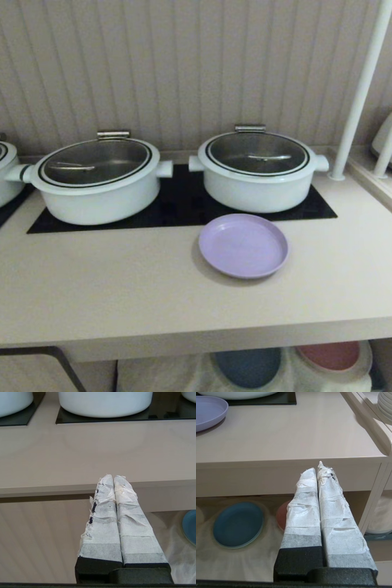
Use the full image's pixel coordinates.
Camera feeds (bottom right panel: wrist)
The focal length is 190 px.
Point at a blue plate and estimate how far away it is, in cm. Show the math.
Pixel: (238, 525)
Opposite edges: (216, 541), (260, 508)
Apparent span = √((260 − 216)² + (541 − 508)²) = 55 px
Physical span ≈ 19.3 cm
Distance = focal length × physical span ÷ apparent span = 190 × 19.3 ÷ 55 = 66.7 cm
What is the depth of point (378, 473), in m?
0.39
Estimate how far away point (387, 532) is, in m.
0.70
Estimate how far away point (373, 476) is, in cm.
39.9
